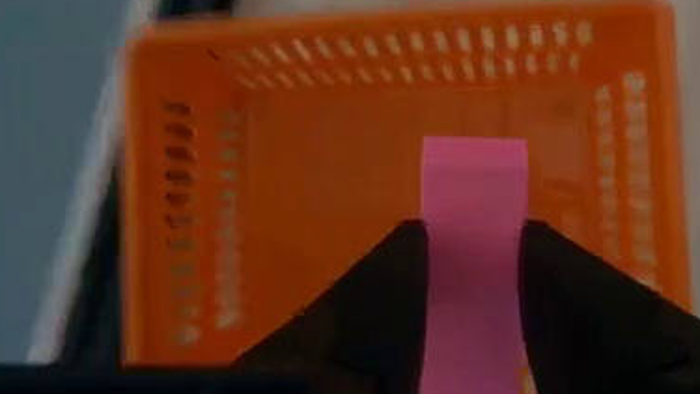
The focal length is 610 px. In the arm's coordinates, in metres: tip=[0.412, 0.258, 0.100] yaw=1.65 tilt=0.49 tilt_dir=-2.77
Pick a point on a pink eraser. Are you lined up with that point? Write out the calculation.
Pink eraser: at (475, 256)
Going straight down, the gripper lands at: (483, 254)
Offset right in the picture ≈ -0.001 m
Offset up in the picture ≈ 0.000 m
Picture right, in the arm's axes = (cos(yaw), sin(yaw)) = (cos(1.65), sin(1.65)) = (-0.079, 0.997)
Picture up, in the arm's axes = (-sin(yaw), cos(yaw)) = (-0.997, -0.079)
Move = offset right * picture right + offset up * picture up = -0.001 * (-0.079, 0.997) + 0.000 * (-0.997, -0.079) = (0.000, -0.001) m
Goal = tip + move = (0.412, 0.258) + (0.000, -0.001) = (0.412, 0.257) m
Distance to move = sqrt(0.000^2 + (-0.001)^2) = 0.001 m
Lined up (within 0.02 m)? 0.001 < 0.02, so yes
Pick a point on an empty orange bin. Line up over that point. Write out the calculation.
Empty orange bin: at (183, 183)
Going straight down, the gripper lands at: (483, 254)
Offset right in the picture ≈ -0.098 m
Offset up in the picture ≈ 0.018 m
Picture right, in the arm's axes = (cos(yaw), sin(yaw)) = (cos(1.65), sin(1.65)) = (-0.079, 0.997)
Picture up, in the arm's axes = (-sin(yaw), cos(yaw)) = (-0.997, -0.079)
Move = offset right * picture right + offset up * picture up = -0.098 * (-0.079, 0.997) + 0.018 * (-0.997, -0.079) = (-0.010, -0.099) m
Goal = tip + move = (0.412, 0.258) + (-0.010, -0.099) = (0.402, 0.159) m
Distance to move = sqrt((-0.010)^2 + (-0.099)^2) = 0.100 m
Lined up already (within 0.02 m)? 0.100 >= 0.02, so no
